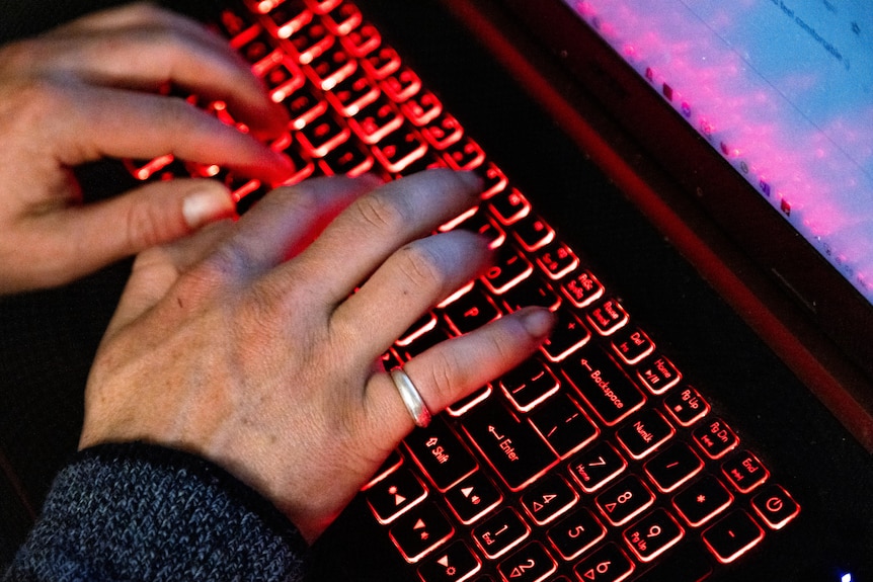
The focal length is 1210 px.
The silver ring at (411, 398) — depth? 36.8 cm.
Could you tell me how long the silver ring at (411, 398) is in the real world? 2.0 cm.
